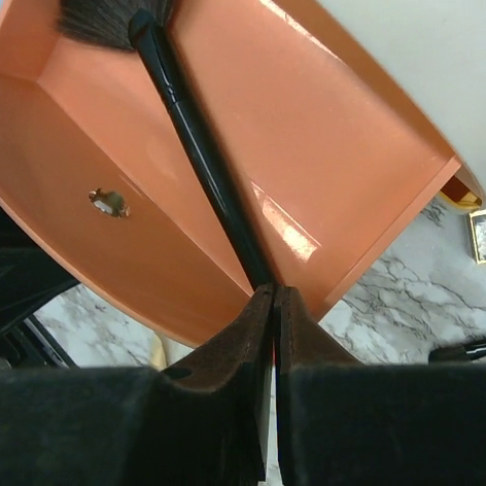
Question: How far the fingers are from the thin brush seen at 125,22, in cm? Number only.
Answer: 13.7

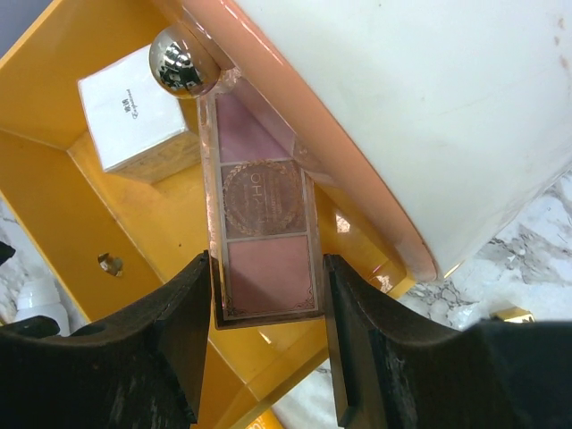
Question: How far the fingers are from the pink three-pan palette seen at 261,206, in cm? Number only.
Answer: 2.6

